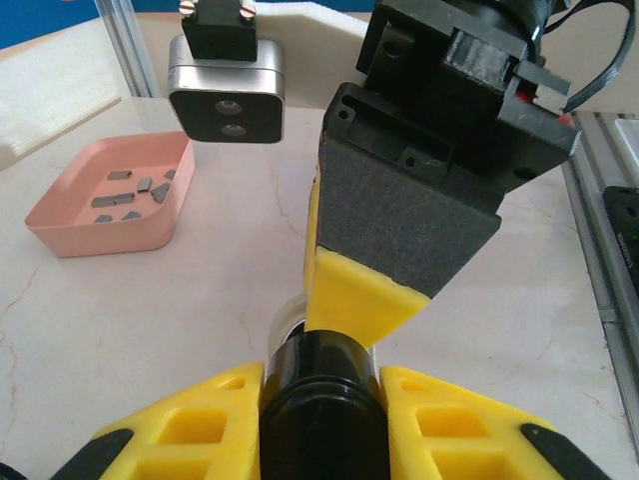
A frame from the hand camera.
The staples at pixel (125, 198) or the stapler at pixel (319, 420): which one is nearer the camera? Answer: The stapler.
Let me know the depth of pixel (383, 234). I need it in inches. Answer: About 4.4 in.
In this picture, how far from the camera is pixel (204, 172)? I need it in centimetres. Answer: About 49.2 cm.
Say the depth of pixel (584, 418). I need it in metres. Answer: About 0.239 m.
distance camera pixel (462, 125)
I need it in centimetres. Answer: About 11.7 cm.
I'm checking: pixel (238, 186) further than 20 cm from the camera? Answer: Yes.
